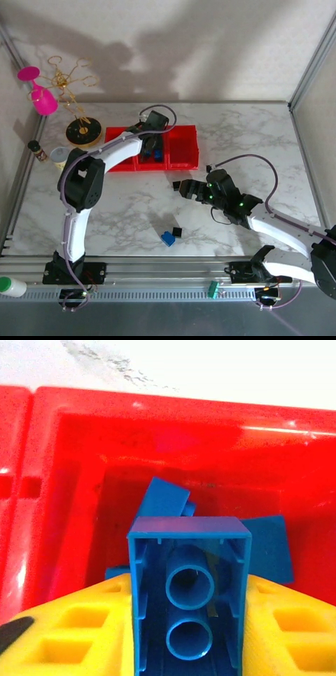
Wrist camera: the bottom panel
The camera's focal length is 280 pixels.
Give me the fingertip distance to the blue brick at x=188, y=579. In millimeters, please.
Around 8 millimeters to the blue brick at x=188, y=579.
